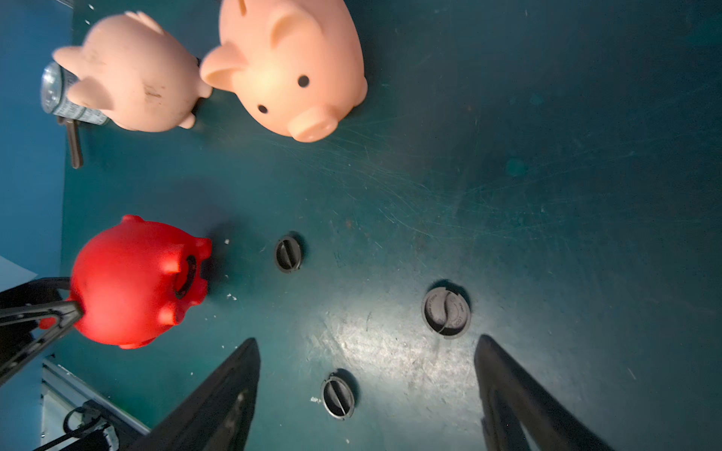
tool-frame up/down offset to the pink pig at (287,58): Up by 9.8 centimetres.
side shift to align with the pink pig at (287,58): Left by 4.7 centimetres.
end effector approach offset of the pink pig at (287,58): 11.9 centimetres.
